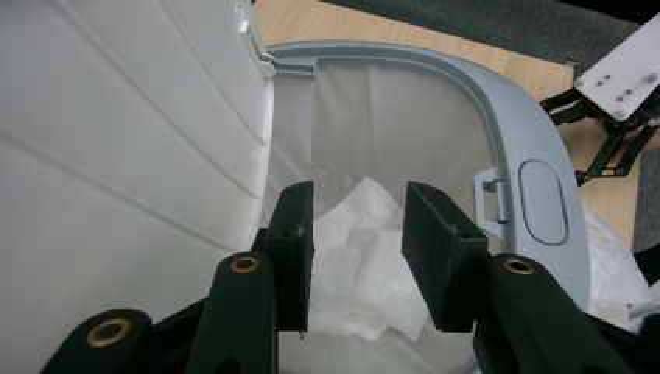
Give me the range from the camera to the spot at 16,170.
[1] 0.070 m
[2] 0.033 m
1
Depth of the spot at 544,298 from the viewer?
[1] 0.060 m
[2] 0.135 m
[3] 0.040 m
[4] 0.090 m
1
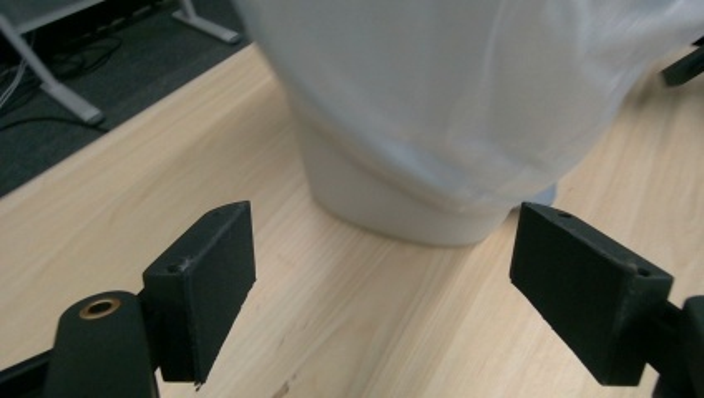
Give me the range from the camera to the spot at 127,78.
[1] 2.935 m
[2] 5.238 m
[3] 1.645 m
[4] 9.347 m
3
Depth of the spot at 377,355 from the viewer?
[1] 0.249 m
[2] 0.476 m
1
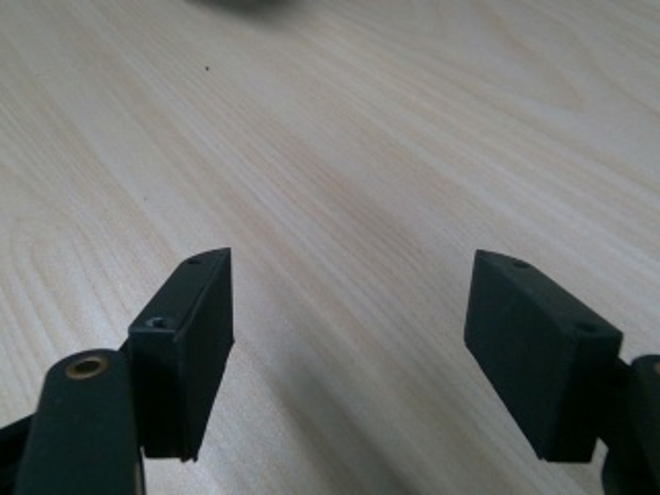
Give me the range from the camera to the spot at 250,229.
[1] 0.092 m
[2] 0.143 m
2
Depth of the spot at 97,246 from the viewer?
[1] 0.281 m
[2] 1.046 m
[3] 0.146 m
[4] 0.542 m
3
